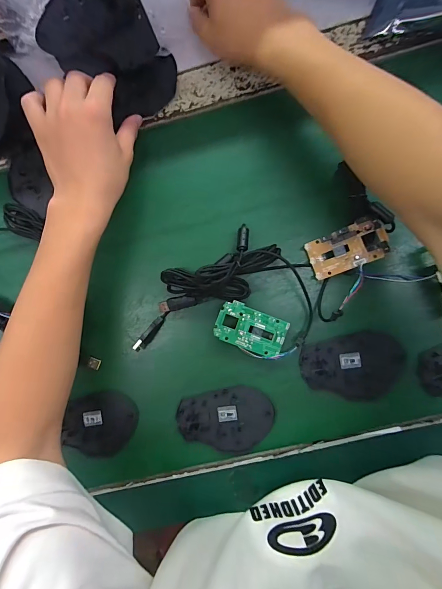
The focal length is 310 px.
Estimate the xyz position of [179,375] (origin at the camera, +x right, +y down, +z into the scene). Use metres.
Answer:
(-0.050, 0.096, 0.362)

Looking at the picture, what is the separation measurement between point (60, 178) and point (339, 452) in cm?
39.7

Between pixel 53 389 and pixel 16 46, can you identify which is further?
pixel 16 46

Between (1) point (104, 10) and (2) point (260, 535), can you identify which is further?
(1) point (104, 10)

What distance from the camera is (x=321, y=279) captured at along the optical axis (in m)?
0.355

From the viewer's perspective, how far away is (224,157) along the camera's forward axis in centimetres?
35.7

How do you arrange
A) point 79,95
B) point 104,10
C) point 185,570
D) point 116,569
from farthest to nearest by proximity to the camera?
point 104,10
point 79,95
point 185,570
point 116,569

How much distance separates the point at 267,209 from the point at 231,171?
6.0cm

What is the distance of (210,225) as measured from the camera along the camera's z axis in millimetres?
358

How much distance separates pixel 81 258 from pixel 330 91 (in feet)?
0.881

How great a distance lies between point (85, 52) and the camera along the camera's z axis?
0.342 m

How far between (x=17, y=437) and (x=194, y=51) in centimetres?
44.7

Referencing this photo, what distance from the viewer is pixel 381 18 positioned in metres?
0.364

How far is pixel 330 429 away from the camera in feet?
1.175

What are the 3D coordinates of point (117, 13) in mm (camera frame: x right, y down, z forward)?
(-115, -307, 338)

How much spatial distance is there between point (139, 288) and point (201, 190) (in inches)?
5.31

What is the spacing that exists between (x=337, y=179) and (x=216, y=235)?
15.0 centimetres

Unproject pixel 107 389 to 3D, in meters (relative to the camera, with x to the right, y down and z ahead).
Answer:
(-0.137, 0.114, 0.360)

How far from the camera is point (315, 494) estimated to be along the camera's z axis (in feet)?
0.973

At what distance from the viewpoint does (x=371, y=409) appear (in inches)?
14.15

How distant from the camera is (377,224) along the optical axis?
1.087 feet

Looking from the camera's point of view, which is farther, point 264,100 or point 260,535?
point 264,100

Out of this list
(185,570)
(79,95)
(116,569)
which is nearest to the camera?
(116,569)
